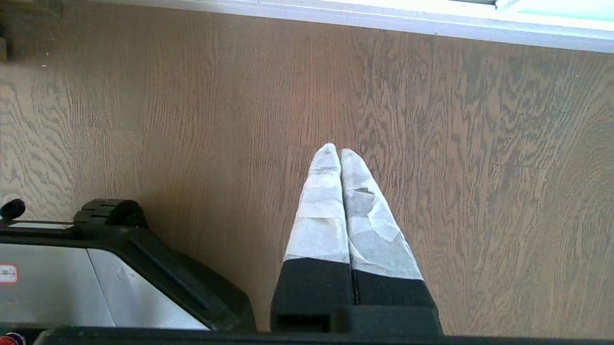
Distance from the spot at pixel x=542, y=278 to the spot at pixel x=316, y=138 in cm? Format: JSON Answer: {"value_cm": 51.5}
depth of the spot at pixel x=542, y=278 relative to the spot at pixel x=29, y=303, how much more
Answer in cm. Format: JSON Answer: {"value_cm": 23.4}
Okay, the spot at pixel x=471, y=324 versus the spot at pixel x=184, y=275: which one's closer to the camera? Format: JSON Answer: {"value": "spot at pixel x=184, y=275"}
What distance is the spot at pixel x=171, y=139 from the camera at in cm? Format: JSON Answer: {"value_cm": 55.7}
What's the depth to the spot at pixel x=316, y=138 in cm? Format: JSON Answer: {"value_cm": 55.3}
